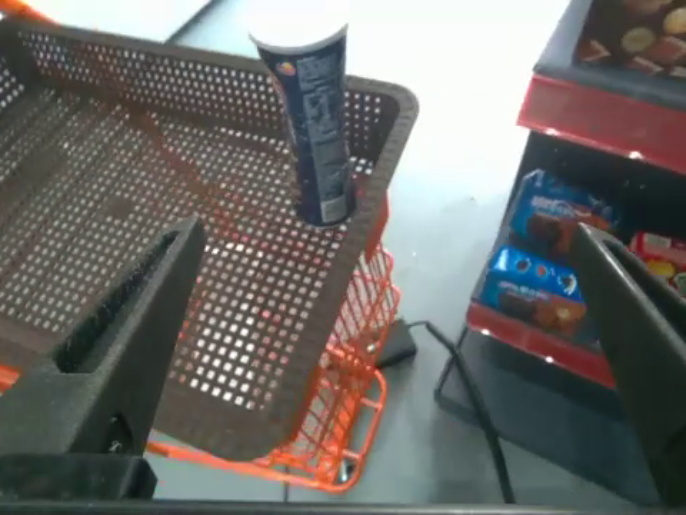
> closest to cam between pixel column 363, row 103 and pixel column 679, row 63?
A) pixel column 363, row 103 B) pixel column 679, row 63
B
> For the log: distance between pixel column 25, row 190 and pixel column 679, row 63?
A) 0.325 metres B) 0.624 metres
B
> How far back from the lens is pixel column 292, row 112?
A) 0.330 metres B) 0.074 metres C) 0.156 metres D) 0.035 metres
A
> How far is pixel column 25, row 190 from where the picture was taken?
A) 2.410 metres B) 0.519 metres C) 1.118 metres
B
